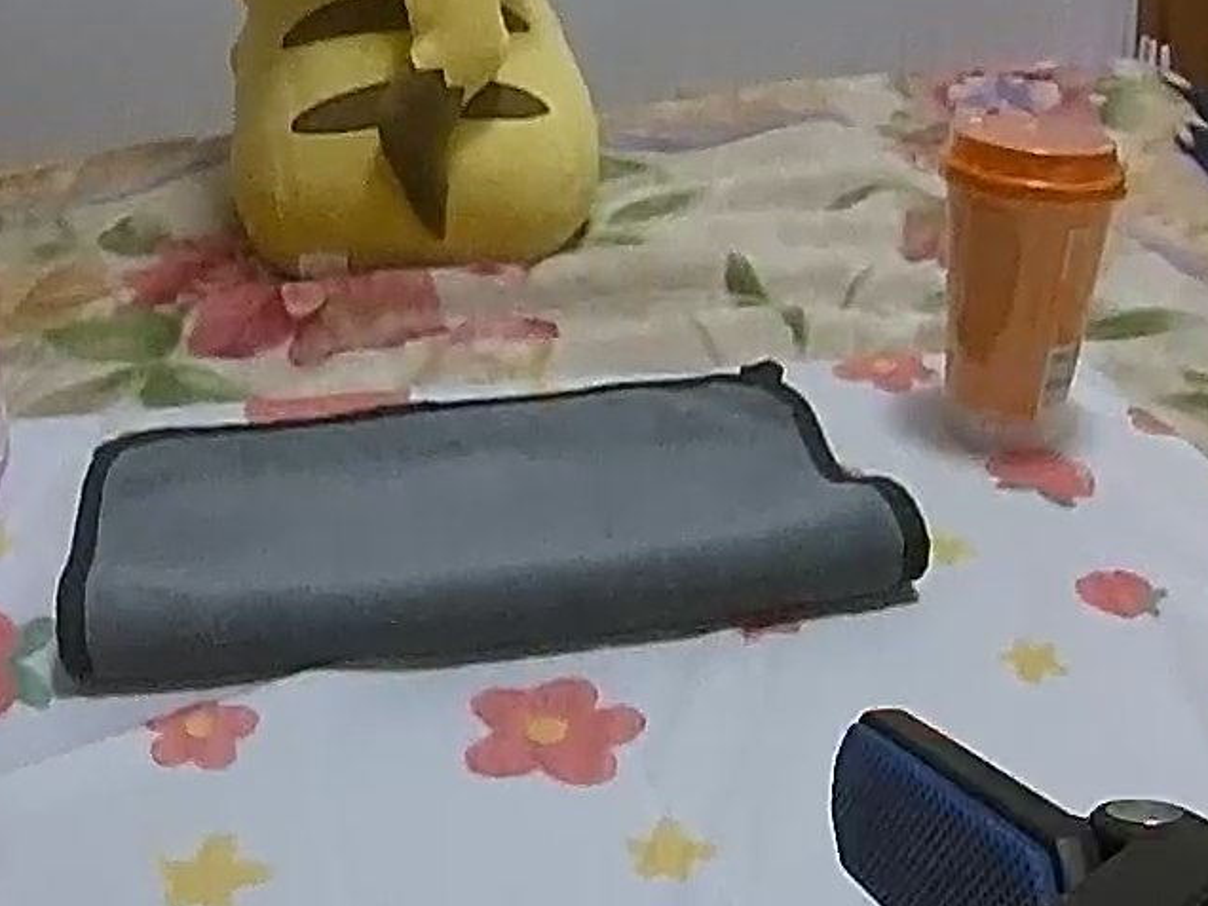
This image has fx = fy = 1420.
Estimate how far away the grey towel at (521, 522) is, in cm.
49.4
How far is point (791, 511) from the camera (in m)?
0.48
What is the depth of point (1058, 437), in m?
0.58
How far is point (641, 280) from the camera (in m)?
0.81
